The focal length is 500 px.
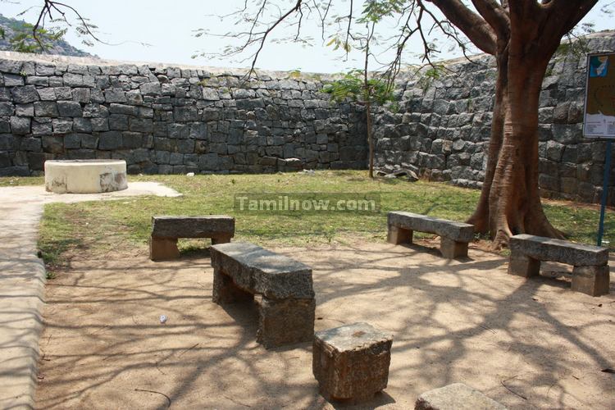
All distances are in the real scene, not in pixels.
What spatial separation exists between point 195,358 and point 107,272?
7.00ft

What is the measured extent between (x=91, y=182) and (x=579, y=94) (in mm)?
9444

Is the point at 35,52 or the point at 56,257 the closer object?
the point at 56,257

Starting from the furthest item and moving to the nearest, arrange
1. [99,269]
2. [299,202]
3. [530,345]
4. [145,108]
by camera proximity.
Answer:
[145,108]
[299,202]
[99,269]
[530,345]

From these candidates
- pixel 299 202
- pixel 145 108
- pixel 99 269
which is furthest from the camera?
pixel 145 108

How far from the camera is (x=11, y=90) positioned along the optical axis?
11.8 metres

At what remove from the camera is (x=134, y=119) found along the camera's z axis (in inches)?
515

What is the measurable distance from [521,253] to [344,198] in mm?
5129

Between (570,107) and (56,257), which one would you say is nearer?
(56,257)

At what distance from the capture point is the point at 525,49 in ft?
19.7

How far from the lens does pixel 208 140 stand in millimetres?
14016

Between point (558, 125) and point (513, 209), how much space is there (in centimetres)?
458

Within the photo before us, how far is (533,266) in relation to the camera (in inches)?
191

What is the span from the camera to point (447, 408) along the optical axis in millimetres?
2057

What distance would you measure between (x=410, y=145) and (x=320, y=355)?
11950 millimetres

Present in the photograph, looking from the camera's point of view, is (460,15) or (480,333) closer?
(480,333)

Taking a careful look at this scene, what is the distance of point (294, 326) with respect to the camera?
3234 mm

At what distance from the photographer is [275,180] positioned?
12.7 meters

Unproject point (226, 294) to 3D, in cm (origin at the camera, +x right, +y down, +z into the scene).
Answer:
(-64, 71, 394)

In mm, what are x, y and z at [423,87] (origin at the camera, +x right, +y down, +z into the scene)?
(3155, -3199, 13531)

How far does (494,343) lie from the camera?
10.9 ft

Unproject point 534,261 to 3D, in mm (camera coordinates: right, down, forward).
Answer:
(2210, 548, 4852)

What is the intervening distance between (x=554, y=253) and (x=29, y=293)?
450cm
